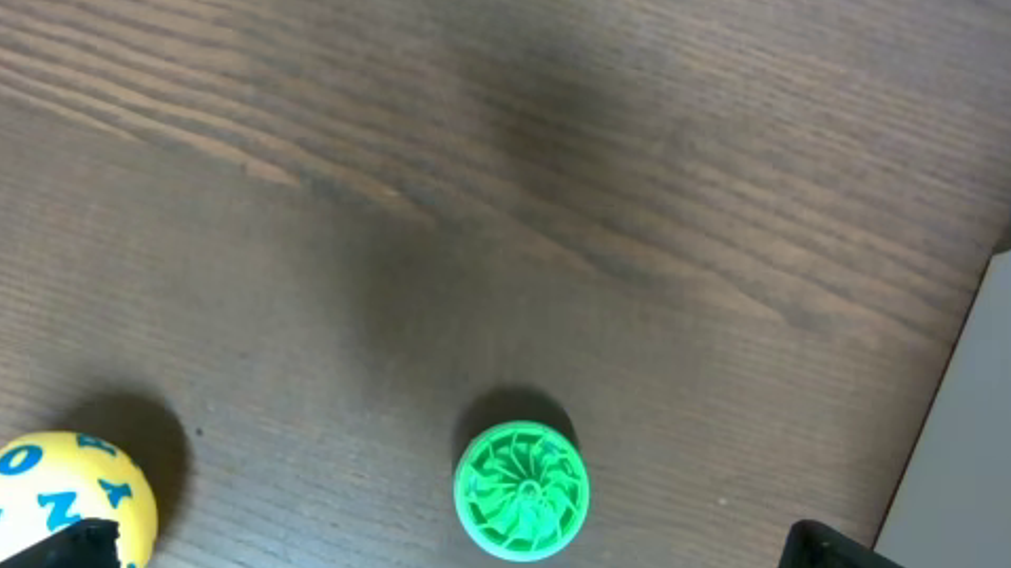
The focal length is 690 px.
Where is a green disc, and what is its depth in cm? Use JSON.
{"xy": [522, 482], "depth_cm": 25.8}
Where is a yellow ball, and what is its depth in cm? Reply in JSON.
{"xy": [58, 480], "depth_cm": 21.9}
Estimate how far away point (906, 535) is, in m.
0.271
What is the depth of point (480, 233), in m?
0.304
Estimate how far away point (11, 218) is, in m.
0.292
